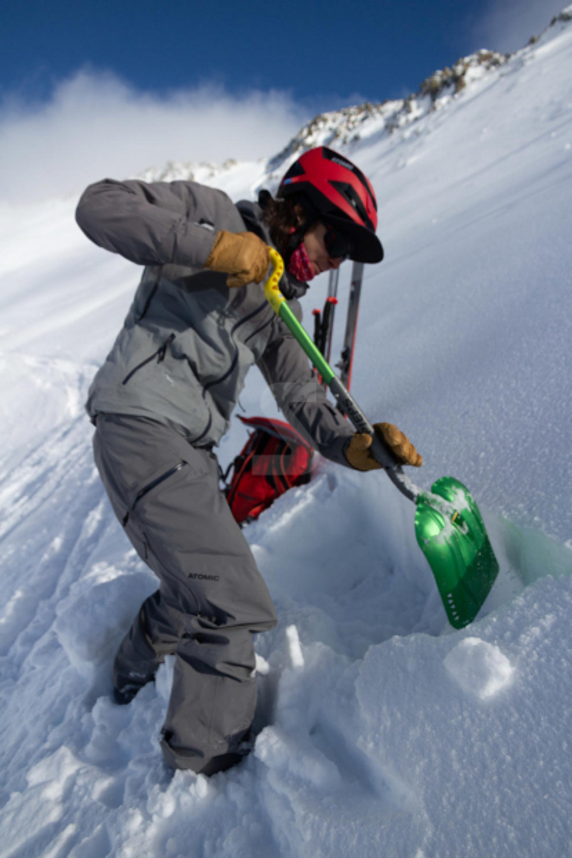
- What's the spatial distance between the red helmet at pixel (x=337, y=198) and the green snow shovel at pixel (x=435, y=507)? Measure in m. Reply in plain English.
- Estimated: 0.73 m.
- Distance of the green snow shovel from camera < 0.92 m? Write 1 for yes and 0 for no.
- 0
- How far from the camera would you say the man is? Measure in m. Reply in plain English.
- The man sits about 1.21 m away.
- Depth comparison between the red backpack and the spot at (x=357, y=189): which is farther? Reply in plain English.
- It would be the red backpack.
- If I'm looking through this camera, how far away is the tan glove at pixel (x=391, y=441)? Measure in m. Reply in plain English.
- Looks like 1.33 m.
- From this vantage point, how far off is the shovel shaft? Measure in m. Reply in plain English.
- Approximately 1.39 m.
